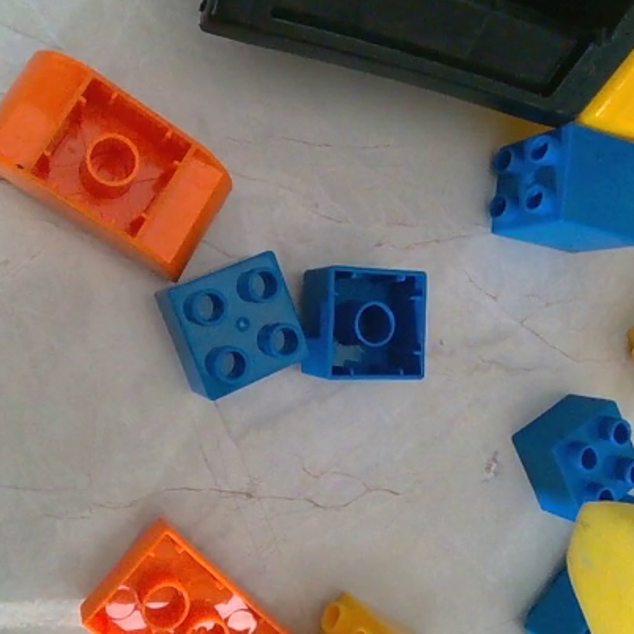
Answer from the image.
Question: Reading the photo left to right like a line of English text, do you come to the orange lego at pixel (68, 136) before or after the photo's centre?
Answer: Before.

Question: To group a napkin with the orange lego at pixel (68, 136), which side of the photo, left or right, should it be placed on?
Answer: Left.

